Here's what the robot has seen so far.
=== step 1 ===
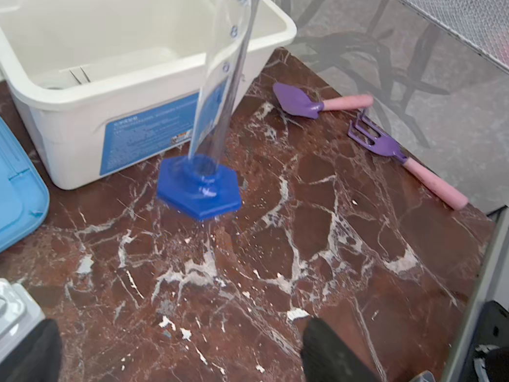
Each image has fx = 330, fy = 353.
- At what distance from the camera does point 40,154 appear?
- 33.4 cm
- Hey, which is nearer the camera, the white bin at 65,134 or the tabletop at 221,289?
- the white bin
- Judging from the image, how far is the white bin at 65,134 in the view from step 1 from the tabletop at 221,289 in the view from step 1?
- 23.2 cm
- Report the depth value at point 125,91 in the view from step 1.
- 25.2 cm
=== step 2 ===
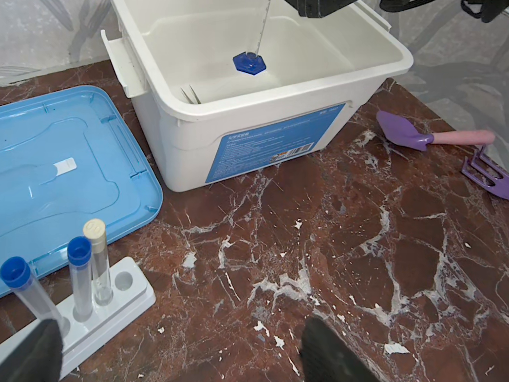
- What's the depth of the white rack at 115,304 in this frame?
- 30.1 cm
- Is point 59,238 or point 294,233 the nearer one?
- point 59,238
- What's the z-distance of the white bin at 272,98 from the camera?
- 32.3 cm
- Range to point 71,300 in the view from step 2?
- 28.7 cm
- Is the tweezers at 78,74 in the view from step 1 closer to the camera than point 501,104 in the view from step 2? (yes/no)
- yes
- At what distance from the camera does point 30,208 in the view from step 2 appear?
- 35.3 cm
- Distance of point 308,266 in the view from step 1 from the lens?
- 45.3 cm
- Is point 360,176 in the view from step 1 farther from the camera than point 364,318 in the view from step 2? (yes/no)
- yes
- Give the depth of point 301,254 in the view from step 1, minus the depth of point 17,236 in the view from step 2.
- 12.3 cm
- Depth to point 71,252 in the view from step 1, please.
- 32.9 cm
